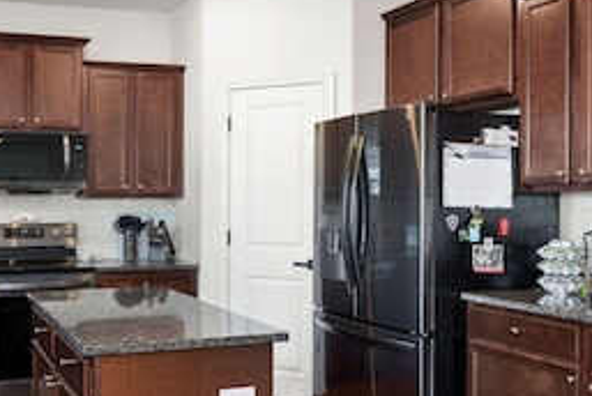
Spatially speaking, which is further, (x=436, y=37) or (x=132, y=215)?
(x=132, y=215)

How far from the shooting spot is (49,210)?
4.95 meters

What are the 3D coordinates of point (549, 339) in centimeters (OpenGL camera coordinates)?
(100, -59, -317)

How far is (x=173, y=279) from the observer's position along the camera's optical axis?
15.6 feet

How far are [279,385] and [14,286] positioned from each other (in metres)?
1.84

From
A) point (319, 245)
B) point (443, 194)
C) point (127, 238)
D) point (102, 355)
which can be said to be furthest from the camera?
point (127, 238)

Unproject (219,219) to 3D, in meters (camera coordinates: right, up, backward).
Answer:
(-0.53, -0.15, -4.78)

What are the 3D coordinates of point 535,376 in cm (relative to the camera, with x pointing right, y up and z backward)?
(97, -76, -324)

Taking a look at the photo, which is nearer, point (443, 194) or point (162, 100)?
point (443, 194)

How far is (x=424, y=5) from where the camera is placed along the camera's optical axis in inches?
171

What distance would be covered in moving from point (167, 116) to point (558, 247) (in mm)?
2773

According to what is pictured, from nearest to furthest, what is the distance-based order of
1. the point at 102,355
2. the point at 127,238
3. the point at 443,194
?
the point at 102,355
the point at 443,194
the point at 127,238

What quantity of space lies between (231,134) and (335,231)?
116 centimetres

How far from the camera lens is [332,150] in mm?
4102

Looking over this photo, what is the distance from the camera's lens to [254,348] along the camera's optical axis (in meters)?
2.32

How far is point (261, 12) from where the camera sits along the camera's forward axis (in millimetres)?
4768

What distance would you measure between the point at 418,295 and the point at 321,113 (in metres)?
1.54

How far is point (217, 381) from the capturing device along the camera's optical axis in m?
2.24

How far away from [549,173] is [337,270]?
3.68 feet

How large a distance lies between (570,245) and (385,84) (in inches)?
66.1

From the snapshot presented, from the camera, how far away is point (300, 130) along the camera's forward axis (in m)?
4.69

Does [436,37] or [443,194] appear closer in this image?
[443,194]

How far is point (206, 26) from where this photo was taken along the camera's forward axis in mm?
4840
